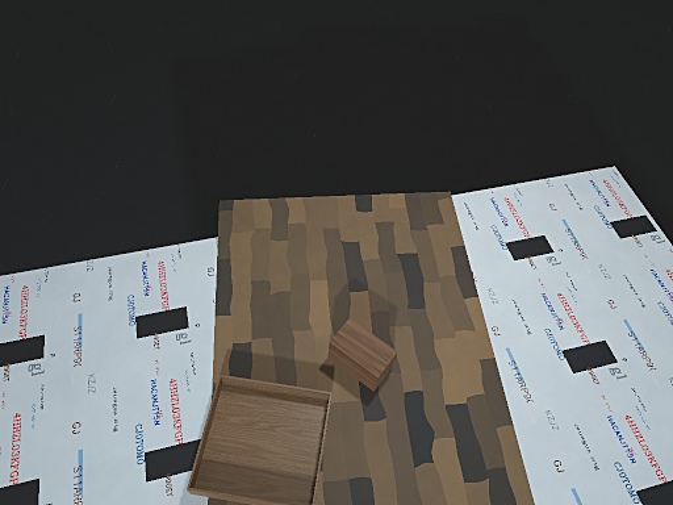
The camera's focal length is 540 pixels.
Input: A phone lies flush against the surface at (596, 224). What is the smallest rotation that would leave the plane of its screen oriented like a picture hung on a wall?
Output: 90°
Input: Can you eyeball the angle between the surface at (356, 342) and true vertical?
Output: 90°
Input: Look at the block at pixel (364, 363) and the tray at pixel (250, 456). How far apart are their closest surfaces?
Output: 40 mm
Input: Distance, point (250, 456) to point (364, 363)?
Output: 165 mm
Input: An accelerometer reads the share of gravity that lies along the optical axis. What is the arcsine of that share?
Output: 56°
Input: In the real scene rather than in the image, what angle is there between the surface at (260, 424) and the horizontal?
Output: 0°
